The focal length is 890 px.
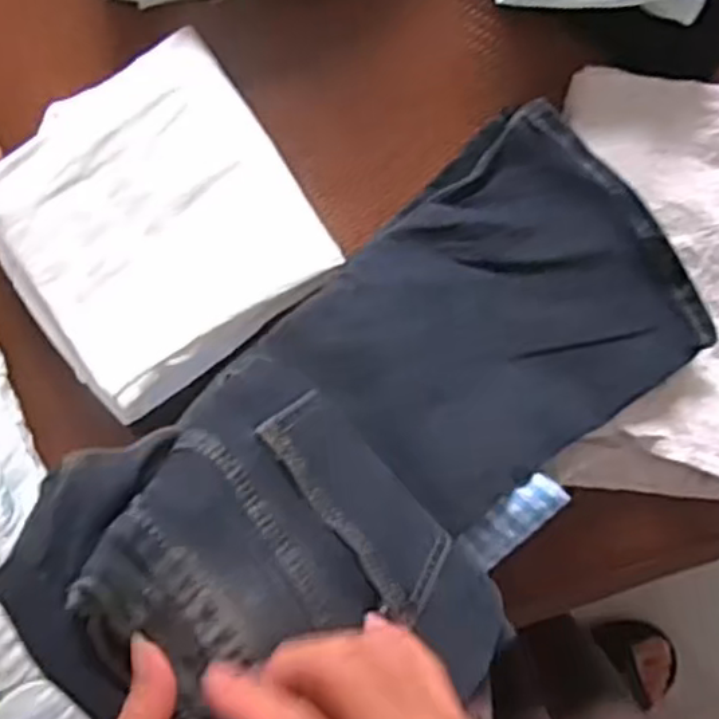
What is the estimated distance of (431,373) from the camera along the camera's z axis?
0.643 metres

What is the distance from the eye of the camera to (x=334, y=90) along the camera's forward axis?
69.2cm

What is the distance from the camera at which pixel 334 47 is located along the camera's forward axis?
27.05 inches

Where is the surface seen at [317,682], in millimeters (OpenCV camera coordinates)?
(-18, 127, 368)

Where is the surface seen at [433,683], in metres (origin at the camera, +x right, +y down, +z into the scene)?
(0.030, 0.134, 0.393)

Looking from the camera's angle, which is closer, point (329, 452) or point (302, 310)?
point (329, 452)

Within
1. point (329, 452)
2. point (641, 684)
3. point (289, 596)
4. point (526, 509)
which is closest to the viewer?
point (289, 596)

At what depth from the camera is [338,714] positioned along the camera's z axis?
364mm

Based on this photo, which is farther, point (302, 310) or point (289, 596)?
point (302, 310)

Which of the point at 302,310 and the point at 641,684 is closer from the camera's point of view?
the point at 302,310

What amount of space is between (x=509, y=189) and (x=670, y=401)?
20.1cm

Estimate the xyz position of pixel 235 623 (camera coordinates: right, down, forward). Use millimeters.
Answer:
(-54, 111, 391)

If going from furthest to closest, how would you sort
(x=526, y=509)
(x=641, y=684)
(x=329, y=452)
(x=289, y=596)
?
1. (x=641, y=684)
2. (x=526, y=509)
3. (x=329, y=452)
4. (x=289, y=596)

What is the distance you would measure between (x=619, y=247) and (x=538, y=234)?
58mm

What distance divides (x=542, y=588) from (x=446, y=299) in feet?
0.821

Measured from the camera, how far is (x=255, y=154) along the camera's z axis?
679 mm

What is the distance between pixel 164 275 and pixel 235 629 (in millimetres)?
343

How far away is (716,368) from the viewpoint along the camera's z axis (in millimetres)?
708

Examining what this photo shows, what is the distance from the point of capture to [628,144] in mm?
689

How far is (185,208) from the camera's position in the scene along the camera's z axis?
66.5 cm

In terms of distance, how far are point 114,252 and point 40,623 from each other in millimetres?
356

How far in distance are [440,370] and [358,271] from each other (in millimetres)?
93

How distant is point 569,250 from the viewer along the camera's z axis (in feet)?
2.188
